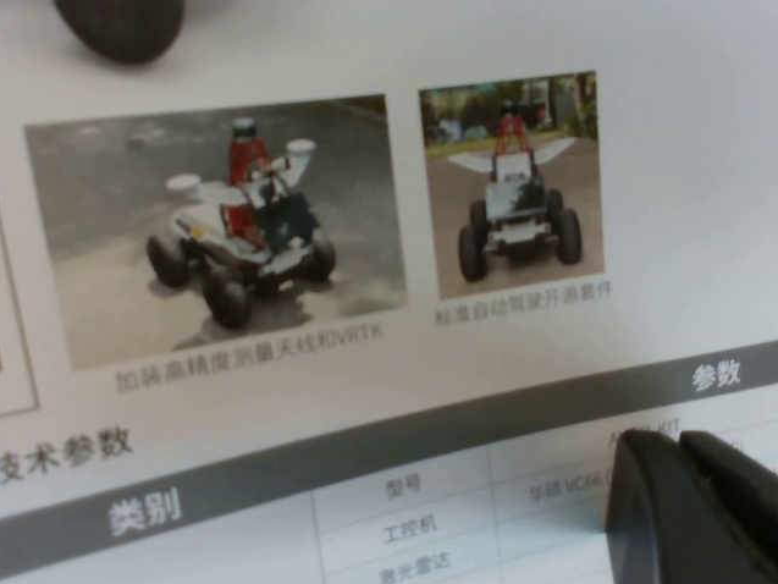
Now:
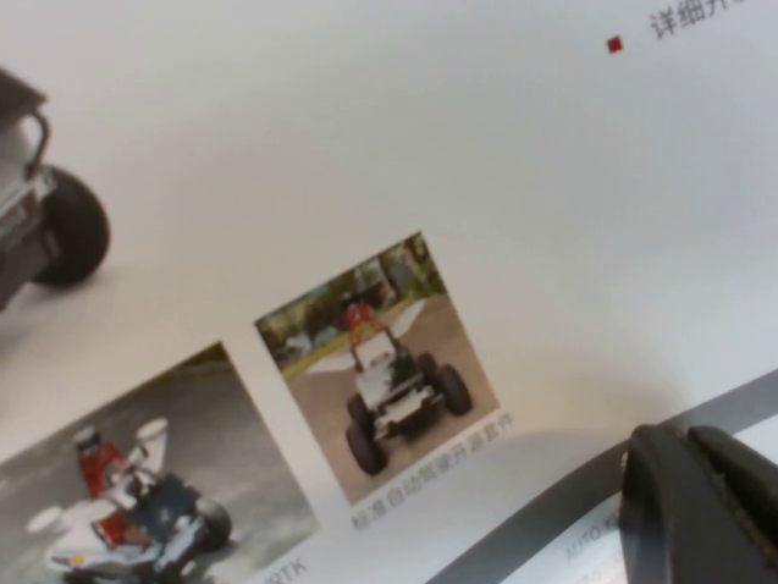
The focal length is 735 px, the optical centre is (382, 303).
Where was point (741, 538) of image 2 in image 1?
on the gripper
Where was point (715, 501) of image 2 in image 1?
on the gripper
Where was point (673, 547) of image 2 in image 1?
on the gripper
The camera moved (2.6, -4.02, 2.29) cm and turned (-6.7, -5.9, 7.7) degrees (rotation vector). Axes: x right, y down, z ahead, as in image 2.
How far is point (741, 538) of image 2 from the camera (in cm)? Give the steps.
Same point in image 1: it moves with the camera, so can't triangulate
Estimated depth ≈ 8.1 cm
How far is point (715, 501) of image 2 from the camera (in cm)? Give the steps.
Same point in image 1: it moves with the camera, so can't triangulate
Estimated depth ≈ 8.8 cm
